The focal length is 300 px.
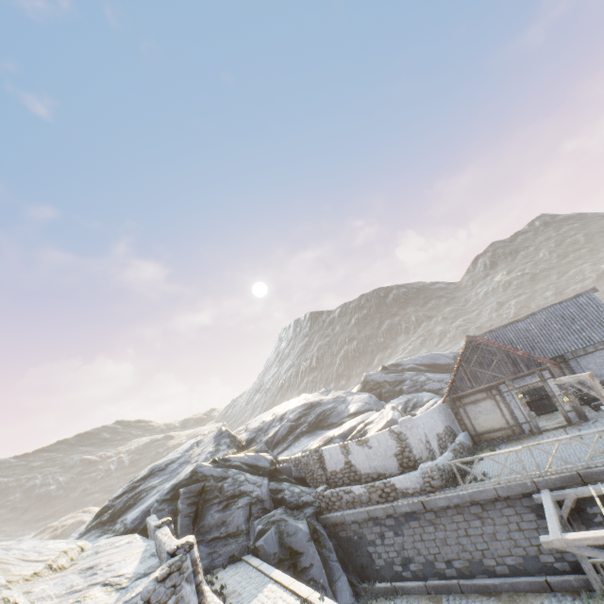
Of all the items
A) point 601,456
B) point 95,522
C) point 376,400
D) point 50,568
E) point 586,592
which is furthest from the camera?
point 376,400

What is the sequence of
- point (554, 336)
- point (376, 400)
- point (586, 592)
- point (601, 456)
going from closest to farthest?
1. point (586, 592)
2. point (601, 456)
3. point (554, 336)
4. point (376, 400)

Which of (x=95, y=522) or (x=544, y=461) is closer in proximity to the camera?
(x=544, y=461)

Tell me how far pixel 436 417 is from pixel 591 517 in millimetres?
7337

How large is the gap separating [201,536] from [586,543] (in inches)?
641

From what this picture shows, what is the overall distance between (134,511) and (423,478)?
1882cm

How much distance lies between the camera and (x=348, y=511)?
15508 mm

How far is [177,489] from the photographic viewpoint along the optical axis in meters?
18.0

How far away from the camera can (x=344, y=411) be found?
29719 millimetres

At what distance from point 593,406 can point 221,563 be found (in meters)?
20.8

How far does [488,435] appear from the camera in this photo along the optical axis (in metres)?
17.5

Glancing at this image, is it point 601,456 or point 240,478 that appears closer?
point 601,456

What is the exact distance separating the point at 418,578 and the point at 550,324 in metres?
17.9

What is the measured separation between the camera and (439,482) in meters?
13.6

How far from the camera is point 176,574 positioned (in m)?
7.54

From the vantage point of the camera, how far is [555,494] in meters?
10.6

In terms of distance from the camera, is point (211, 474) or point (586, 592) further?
point (211, 474)

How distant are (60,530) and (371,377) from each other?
70.8 metres

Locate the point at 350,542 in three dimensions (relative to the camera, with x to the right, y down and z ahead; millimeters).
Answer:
(2458, 12147, 15273)

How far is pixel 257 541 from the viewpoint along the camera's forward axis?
1470cm

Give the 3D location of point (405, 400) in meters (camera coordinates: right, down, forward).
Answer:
(10.32, 9.85, 30.16)

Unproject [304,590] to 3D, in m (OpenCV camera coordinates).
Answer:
(0.08, 9.39, 9.84)

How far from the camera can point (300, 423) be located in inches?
1128
